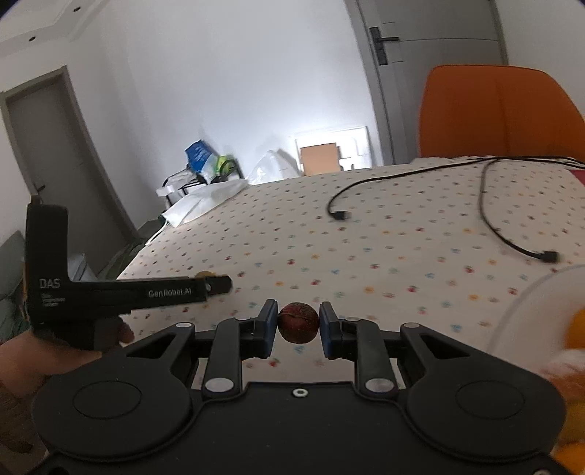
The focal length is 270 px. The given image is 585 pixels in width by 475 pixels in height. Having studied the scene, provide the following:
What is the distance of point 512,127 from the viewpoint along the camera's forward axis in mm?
466

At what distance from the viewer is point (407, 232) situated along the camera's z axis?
0.909 feet

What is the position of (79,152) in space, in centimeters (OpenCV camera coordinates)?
(-209.0, -84.8, 185.0)

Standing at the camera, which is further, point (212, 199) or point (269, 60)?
point (269, 60)

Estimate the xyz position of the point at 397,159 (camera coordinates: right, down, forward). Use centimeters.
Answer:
(60.1, -51.4, 156.6)

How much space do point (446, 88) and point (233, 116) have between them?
153.5cm

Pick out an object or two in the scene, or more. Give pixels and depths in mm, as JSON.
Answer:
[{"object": "floral-clothed counter", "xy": [402, 234], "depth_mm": 277}, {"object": "dark red fruit", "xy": [298, 327], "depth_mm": 119}]

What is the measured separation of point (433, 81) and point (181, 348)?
2.207ft

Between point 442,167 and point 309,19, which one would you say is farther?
point 309,19

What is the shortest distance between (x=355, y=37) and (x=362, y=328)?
5.343 ft

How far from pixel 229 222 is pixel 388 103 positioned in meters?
1.378

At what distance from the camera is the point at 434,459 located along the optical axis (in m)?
0.032

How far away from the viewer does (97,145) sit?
2106 millimetres

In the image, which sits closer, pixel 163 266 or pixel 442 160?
pixel 163 266

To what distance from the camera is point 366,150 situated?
62.47 inches

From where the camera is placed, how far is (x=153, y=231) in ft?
7.943

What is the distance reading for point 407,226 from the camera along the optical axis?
0.935ft

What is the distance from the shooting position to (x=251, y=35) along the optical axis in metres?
1.310
